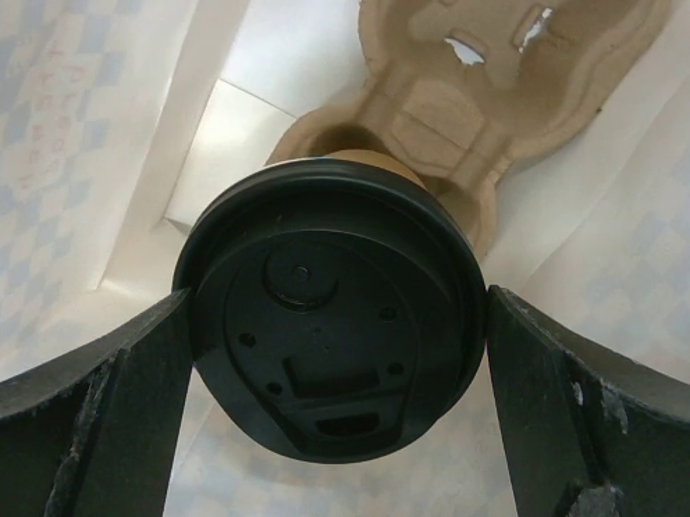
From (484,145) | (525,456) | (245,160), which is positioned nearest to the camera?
(525,456)

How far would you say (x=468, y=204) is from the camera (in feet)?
0.772

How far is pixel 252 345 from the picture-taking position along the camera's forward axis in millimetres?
146

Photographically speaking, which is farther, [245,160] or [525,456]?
[245,160]

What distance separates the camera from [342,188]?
0.435 ft

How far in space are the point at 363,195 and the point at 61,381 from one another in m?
0.077

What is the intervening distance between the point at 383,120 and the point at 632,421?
0.558 ft

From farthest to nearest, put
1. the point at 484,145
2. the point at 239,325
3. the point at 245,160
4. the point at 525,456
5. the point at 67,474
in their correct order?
the point at 245,160 → the point at 484,145 → the point at 239,325 → the point at 525,456 → the point at 67,474

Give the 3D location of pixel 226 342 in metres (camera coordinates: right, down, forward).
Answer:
(-0.031, 0.022, 0.144)

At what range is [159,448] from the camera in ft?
0.394

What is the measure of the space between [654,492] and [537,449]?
4.3 cm

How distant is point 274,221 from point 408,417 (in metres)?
0.064

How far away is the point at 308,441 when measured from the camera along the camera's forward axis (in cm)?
15.6

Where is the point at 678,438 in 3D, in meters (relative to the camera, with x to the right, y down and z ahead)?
(0.039, 0.021, 0.064)

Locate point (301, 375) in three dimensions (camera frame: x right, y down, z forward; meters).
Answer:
(-0.012, 0.032, 0.150)

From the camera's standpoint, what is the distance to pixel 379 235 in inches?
5.00

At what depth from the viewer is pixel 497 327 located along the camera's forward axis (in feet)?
0.457

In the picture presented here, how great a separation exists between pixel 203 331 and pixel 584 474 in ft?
0.311

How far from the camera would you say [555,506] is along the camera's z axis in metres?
0.103

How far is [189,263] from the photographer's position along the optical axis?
0.142 meters

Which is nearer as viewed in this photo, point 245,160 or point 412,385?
point 412,385

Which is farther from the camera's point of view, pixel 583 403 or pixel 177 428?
pixel 177 428

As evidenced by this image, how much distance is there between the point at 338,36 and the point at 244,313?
197mm
